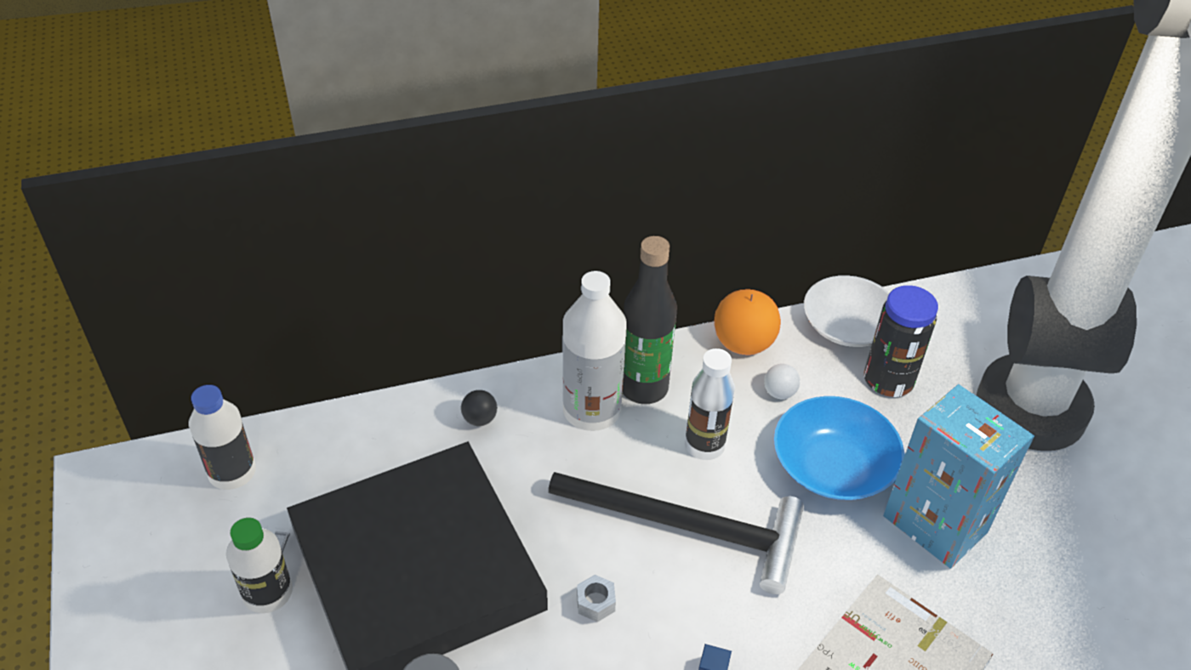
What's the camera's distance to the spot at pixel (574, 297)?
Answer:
Approx. 6.3 feet.
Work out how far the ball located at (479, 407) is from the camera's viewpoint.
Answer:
Approx. 4.4 feet.
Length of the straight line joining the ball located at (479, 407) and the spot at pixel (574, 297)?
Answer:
Approx. 1.9 feet.
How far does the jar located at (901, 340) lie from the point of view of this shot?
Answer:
Approx. 4.4 feet.
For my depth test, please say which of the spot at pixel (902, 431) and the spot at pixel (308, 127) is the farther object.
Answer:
The spot at pixel (308, 127).
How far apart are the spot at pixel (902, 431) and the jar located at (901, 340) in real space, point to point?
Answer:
Approx. 0.4 feet.
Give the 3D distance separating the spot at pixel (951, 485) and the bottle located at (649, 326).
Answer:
Approx. 1.2 feet.
